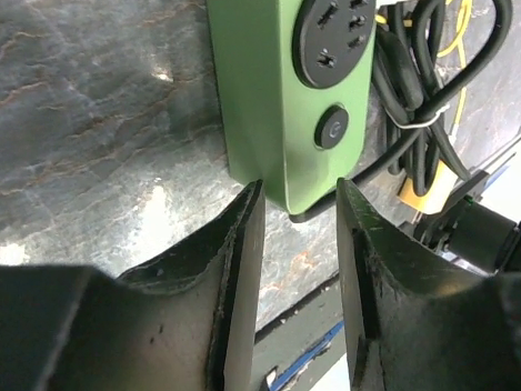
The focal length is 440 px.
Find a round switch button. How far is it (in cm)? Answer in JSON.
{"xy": [331, 130], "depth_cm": 14.3}
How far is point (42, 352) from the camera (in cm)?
3.1
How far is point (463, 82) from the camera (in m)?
0.204
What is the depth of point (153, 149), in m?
0.130
